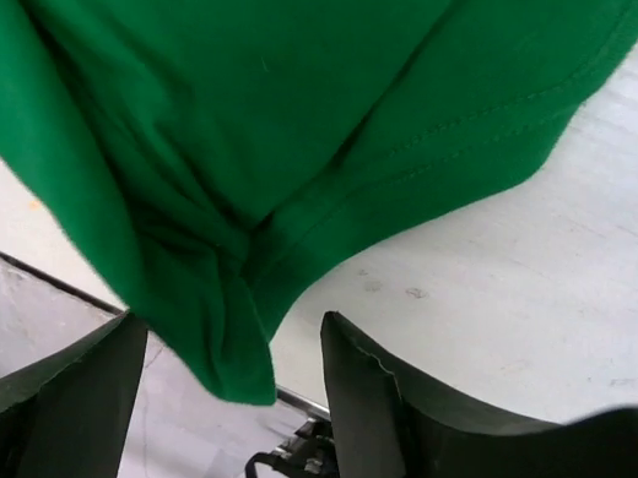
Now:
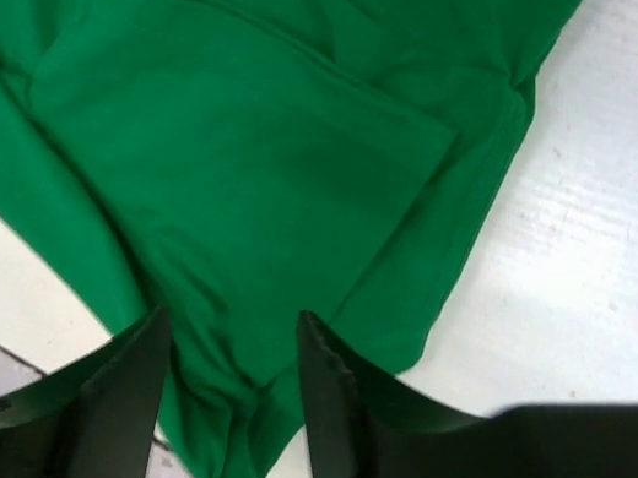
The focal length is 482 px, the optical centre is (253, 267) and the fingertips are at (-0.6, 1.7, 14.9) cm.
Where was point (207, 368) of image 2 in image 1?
[168, 196]
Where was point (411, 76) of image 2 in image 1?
out of view
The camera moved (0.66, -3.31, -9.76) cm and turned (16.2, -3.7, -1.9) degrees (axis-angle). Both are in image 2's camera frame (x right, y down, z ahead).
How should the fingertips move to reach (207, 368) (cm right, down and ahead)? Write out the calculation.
Match in image 1: (168, 196)
Lens distortion: small
Without the rotation = (168, 196) rotated by (-16.2, 3.7, 1.9) degrees = (200, 331)
Shift in y = 331 - 368 = -37 px
Pixels from centre = 331 - 267 = 64 px
Depth = (focal length * move down - pixels from centre * move ahead) / shift = (482 * (-3.31) - 64 * (-9.76)) / (-37) = (-1595.42 - (-624.64)) / (-37) = -970.78 / (-37) = 26.2 cm
Right of the camera = (x - centre x) * depth / focal length = (207 - 253) * 26.2 / 482 = -2.5 cm
Down from the camera = (y - centre y) * depth / focal length = (368 - 267) * 26.2 / 482 = 5.5 cm
From the fingertips = (right, down, depth) - fingertips = (-2.5, 5.5, 26.2) - (-0.6, 1.7, 14.9) = (-1.9, 3.8, 11.3) cm
Between the fingers? no
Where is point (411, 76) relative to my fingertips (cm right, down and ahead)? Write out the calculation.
Match in image 1: out of view, so can't triangulate
Depth by eye ≈ 16.6 cm
Right of the camera = (x - centre x) * depth / focal length = (411 - 253) * 16.6 / 482 = 5.4 cm
Down from the camera = (y - centre y) * depth / focal length = (76 - 267) * 16.6 / 482 = -6.6 cm
From the fingertips = (right, down, depth) - fingertips = (5.4, -6.6, 16.6) - (-0.6, 1.7, 14.9) = (6.0, -8.3, 1.7) cm
Between the fingers? no
